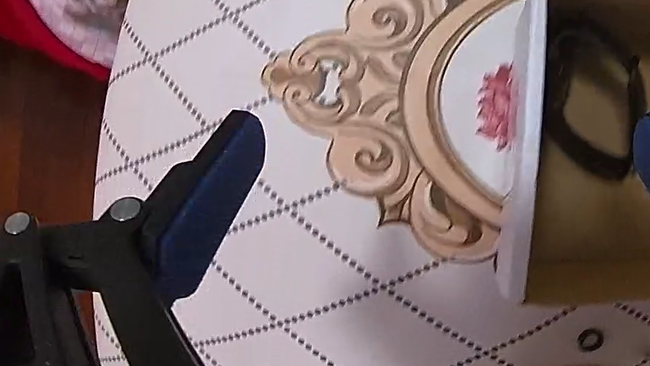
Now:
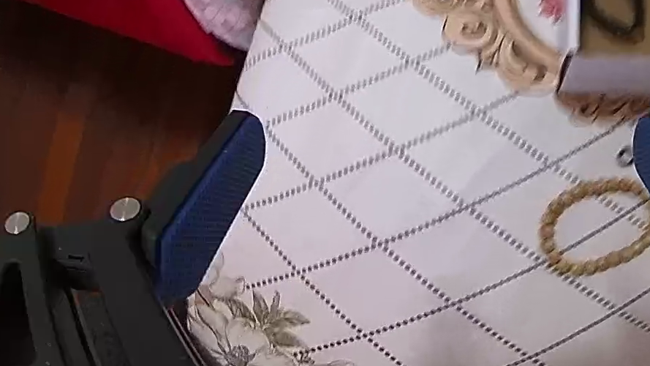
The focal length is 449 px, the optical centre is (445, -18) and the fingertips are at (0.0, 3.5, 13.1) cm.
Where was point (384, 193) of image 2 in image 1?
out of view
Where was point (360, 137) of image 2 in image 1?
[233, 302]
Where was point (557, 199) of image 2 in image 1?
out of view
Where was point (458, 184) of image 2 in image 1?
out of view
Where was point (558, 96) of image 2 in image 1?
[497, 269]
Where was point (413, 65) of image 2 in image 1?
[289, 211]
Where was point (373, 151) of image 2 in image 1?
[251, 323]
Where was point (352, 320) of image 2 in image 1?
out of view
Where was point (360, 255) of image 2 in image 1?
out of view
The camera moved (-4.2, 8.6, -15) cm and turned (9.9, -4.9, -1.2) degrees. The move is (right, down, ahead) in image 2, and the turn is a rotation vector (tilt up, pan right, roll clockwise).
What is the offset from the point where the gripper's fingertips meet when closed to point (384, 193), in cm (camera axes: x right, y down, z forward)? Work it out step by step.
Same point in image 1: out of view, so can't triangulate
Depth by eye ≈ 27.8 cm
Right of the camera ≈ -4.1 cm
Down from the camera ≈ 14.3 cm
Offset = (right, down, depth) - fingertips = (-4.1, 14.3, 27.8) - (0.0, 3.5, 13.1) = (-4.1, 10.8, 14.7) cm
Between the fingers? no
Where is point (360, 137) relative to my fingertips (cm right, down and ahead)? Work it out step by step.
Same point in image 1: (233, 302)
Lens distortion: too large to triangulate
Depth by eye ≈ 30.3 cm
Right of the camera ≈ -6.1 cm
Down from the camera ≈ 11.1 cm
Offset = (right, down, depth) - fingertips = (-6.1, 11.1, 30.3) - (0.0, 3.5, 13.1) = (-6.1, 7.6, 17.2) cm
Between the fingers? no
